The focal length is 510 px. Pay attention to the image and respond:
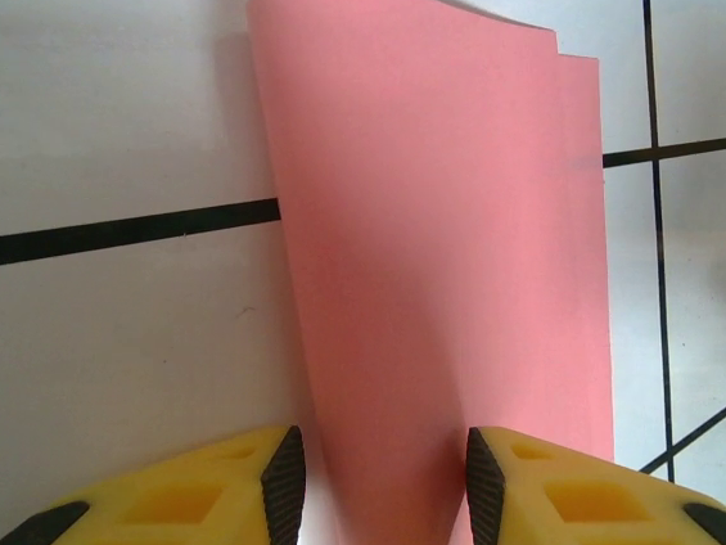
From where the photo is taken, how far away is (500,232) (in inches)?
4.53

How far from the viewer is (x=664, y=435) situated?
0.544 feet

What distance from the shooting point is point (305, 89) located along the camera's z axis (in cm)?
8.8

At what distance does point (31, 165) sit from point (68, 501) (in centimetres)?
4.6

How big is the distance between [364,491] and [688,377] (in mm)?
132

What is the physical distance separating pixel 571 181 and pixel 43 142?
0.379 ft

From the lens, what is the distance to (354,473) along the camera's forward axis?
99 mm

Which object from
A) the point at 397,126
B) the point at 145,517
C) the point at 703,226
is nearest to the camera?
the point at 145,517

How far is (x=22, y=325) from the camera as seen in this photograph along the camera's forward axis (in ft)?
0.237

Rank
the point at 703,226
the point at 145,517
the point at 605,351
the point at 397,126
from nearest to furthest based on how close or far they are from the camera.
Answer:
1. the point at 145,517
2. the point at 397,126
3. the point at 605,351
4. the point at 703,226

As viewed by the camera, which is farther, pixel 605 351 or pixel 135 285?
pixel 605 351

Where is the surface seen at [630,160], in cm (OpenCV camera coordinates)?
(7.8, -3.3, 14.5)

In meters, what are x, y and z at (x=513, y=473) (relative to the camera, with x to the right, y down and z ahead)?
(0.021, 0.028, 0.071)

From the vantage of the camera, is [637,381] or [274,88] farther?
[637,381]

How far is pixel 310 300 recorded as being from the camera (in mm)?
93

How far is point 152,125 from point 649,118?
0.140 m

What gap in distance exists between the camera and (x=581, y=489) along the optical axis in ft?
0.231

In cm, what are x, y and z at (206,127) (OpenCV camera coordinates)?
(-2.6, -2.4, 8.3)

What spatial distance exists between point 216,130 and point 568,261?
94 mm

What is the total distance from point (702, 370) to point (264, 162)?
0.564 ft

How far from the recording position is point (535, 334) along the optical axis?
0.125 metres

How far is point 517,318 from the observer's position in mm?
121

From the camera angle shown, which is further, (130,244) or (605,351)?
(605,351)
